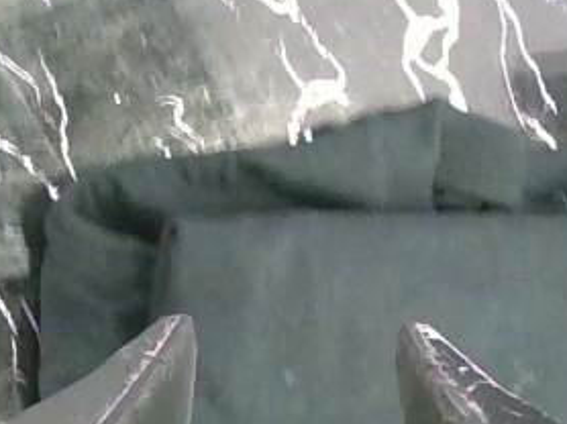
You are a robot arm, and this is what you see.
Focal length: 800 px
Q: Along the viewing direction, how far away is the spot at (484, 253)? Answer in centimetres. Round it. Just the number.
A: 23
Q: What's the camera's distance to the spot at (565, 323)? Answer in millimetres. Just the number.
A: 240
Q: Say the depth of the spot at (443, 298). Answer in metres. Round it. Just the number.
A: 0.22
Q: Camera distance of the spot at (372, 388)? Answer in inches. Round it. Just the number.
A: 8
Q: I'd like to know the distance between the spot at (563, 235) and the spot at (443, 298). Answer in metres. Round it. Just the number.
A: 0.06
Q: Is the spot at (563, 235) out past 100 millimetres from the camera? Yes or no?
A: Yes
